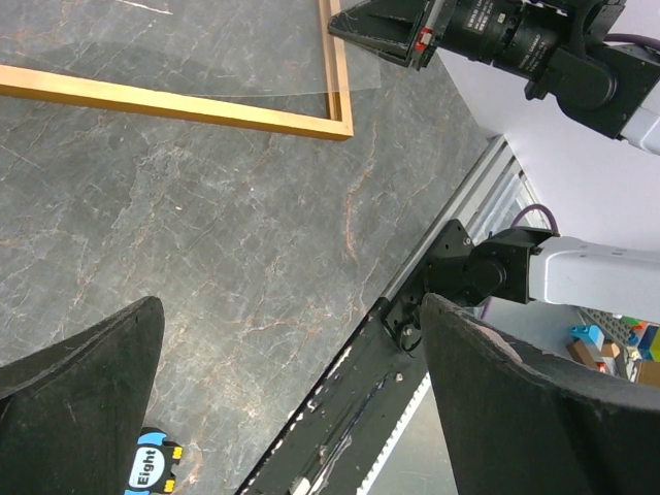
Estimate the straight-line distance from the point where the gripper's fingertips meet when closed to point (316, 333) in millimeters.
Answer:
329

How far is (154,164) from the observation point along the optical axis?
0.38 metres

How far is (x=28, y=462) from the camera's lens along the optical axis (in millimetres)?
69

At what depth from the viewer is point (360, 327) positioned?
51.4 cm

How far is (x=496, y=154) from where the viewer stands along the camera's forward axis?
0.73 metres

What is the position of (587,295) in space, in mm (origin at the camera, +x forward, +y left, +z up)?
(433, -239, -45)

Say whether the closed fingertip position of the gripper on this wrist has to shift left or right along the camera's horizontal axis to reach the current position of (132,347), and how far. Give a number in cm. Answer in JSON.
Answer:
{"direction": "left", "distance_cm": 3.9}

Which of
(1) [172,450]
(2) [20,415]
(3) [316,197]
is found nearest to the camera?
(2) [20,415]

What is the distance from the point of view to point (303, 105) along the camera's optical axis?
49.4 cm

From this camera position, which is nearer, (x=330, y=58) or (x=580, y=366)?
(x=580, y=366)

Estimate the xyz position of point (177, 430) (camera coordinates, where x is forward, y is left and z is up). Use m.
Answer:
(0.368, 0.130, -0.156)

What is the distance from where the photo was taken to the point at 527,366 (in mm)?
89

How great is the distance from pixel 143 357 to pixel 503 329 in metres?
0.63

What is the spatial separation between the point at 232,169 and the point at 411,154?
26.9cm

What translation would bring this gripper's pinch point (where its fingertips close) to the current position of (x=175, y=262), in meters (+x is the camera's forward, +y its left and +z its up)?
(0.235, 0.123, 0.006)

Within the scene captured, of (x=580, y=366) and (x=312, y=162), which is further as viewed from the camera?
(x=312, y=162)

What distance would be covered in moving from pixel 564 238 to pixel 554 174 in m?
0.32

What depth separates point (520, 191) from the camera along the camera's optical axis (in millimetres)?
757

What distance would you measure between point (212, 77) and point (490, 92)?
0.45 m

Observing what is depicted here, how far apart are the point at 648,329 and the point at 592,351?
0.21m

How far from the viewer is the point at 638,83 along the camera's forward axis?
34.5cm

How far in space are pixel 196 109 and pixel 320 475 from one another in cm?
37.6

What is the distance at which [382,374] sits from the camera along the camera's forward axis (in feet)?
1.70

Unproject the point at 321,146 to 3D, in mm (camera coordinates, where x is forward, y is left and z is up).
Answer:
(503, 11, 113)

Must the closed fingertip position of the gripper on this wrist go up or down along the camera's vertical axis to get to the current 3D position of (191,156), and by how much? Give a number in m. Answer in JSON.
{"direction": "up", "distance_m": 0.104}

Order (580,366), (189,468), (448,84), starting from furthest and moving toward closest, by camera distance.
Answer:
(448,84)
(189,468)
(580,366)
